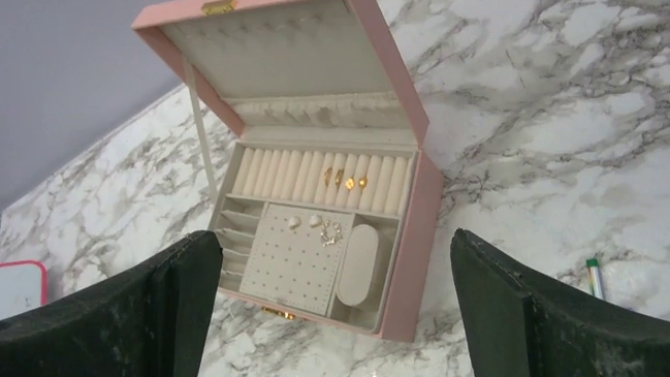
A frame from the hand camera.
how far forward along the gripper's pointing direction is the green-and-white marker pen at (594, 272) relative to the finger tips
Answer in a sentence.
The forward distance from the fingertips along the tool axis to the green-and-white marker pen at (594, 272) is 4.0 inches.
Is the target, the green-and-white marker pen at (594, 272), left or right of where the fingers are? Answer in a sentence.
In this image, the green-and-white marker pen at (594, 272) sits on the gripper's right.
